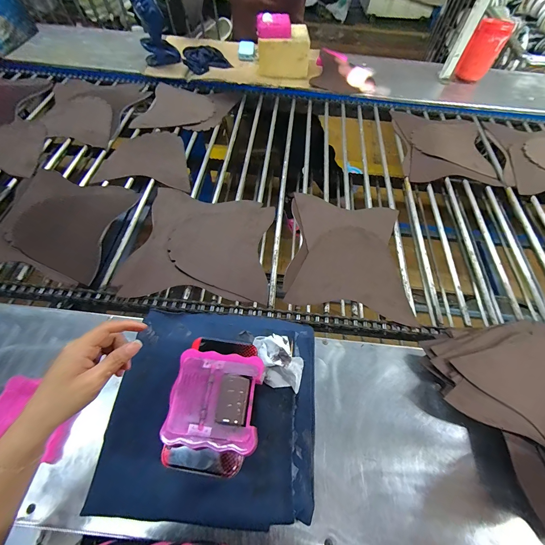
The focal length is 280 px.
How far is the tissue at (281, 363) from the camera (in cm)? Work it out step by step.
Opposite edges: (275, 333), (275, 388)
Real size ≈ 9.1 cm
Size in the image = 388 − 333 = 55 px
Distance from the camera = focal length × real size / size in the image = 280 × 9.1 / 55 = 46.3 cm
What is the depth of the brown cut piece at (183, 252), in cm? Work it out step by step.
Opposite edges: (111, 282), (267, 281)
Real size ≈ 35.3 cm
Size in the image = √((267 − 111)² + (282 − 281)²) = 156 px
Distance from the camera = focal length × real size / size in the image = 280 × 35.3 / 156 = 63.4 cm
